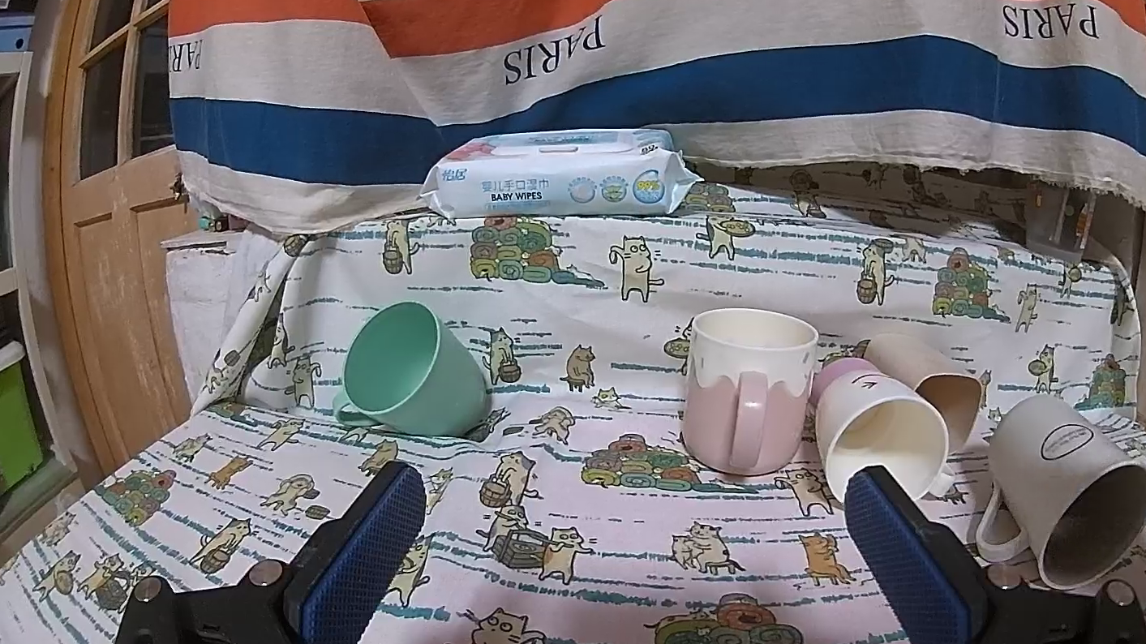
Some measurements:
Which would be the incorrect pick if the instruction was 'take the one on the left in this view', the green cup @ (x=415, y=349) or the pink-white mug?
the pink-white mug
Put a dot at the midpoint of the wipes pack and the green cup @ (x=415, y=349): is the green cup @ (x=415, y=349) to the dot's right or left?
left
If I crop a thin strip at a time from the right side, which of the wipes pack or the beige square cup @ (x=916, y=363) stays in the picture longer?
the wipes pack
